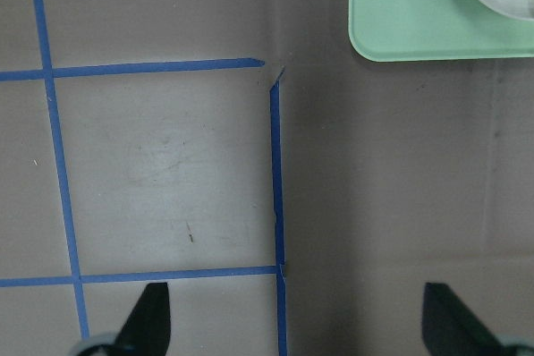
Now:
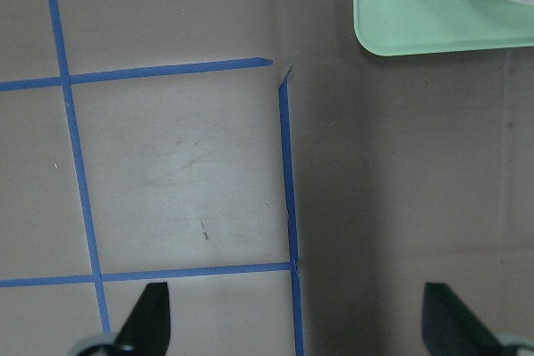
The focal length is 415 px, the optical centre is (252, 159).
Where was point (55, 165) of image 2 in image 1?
[34, 162]
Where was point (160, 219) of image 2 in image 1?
[144, 220]
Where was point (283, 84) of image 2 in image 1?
[275, 86]
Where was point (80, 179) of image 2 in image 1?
[60, 177]
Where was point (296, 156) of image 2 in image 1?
[285, 160]
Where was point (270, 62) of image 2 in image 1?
[262, 63]
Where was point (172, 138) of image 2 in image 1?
[159, 137]
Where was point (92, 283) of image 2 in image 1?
[71, 285]
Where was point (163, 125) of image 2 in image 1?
[150, 124]
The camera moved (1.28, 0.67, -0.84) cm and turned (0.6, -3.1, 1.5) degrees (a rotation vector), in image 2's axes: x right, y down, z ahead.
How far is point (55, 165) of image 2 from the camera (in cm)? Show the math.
Same point in image 1: (34, 162)
Lens distortion: small
With the camera's turn undone = (34, 162) rotated by (-0.6, 3.1, -1.5) degrees = (62, 171)
Disparity in x = 62 - 55 = 7 px, too small to triangulate
Depth by eye ≈ 47.5 cm
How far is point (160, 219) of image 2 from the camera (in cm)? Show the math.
Same point in image 1: (144, 220)
Lens distortion: small
With the camera's turn undone = (144, 220) rotated by (-0.6, 3.1, -1.5) degrees = (169, 226)
Disparity in x = 169 - 160 = 9 px, too small to triangulate
Depth by eye ≈ 48.2 cm
